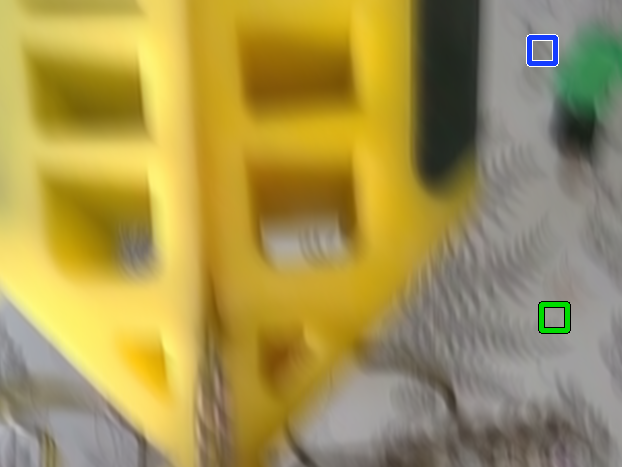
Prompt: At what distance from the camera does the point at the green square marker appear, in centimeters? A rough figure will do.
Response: 30cm

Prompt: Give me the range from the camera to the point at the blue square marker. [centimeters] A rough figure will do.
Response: 35cm

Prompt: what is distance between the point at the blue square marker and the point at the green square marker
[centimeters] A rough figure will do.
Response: 12cm

